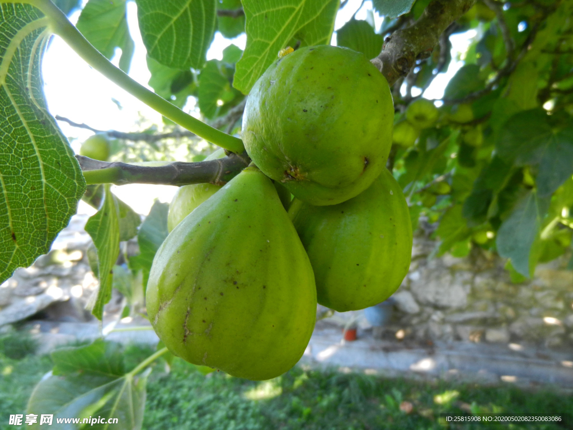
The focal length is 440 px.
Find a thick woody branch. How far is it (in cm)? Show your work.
Location: (163, 171)
Edges: (84, 174), (249, 162)
Span in pixels = √((249 − 84)² + (174 − 162)²) = 165 px
Physical span ≈ 5.5 cm
Depth = focal length × physical span / span in pixels = 440 × 5.5 / 165 = 14.7 cm
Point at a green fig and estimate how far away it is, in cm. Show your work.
Location: (235, 284)
Edges: (234, 375), (239, 173)
Span in pixels = √((239 − 234)² + (375 − 173)²) = 202 px
Physical span ≈ 6.1 cm
Depth = focal length × physical span / span in pixels = 440 × 6.1 / 202 = 13.3 cm
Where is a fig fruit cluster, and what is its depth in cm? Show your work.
Location: (281, 241)
Edges: (206, 364), (373, 66)
Span in pixels = √((373 − 206)² + (364 − 66)²) = 342 px
Physical span ≈ 10.4 cm
Depth = focal length × physical span / span in pixels = 440 × 10.4 / 342 = 13.4 cm
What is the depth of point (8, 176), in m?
0.134
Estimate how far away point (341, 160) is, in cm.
12.7
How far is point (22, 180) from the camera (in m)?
0.135
